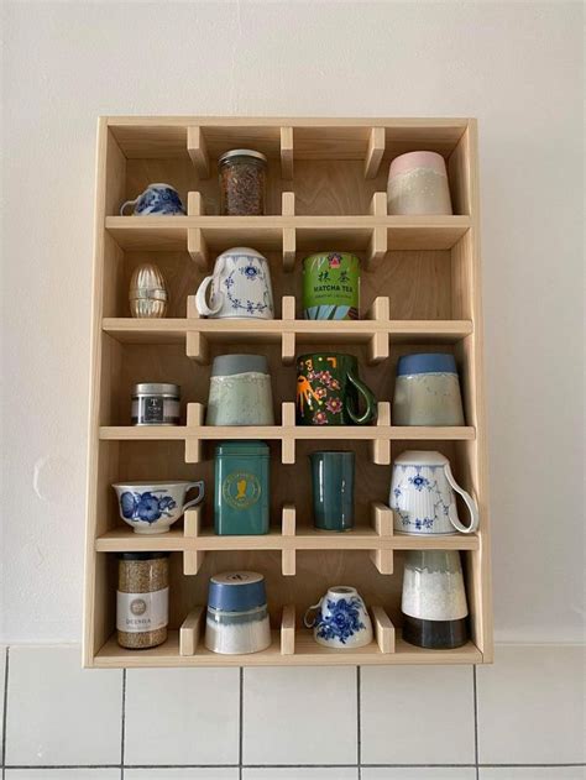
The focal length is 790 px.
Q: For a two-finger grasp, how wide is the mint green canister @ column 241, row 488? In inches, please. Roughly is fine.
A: Around 3 in, I'd say.
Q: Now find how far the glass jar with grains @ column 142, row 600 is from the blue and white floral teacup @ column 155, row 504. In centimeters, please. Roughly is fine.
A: My estimate is 12 cm.
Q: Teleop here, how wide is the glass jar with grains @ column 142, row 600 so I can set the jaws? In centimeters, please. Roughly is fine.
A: 7 cm, roughly.
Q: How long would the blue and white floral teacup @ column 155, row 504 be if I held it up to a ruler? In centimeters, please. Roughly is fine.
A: About 10 cm, I think.
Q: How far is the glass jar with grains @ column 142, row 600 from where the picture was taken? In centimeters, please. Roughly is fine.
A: The glass jar with grains @ column 142, row 600 sits about 99 cm away.
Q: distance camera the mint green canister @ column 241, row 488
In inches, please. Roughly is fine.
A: 39 in, roughly.
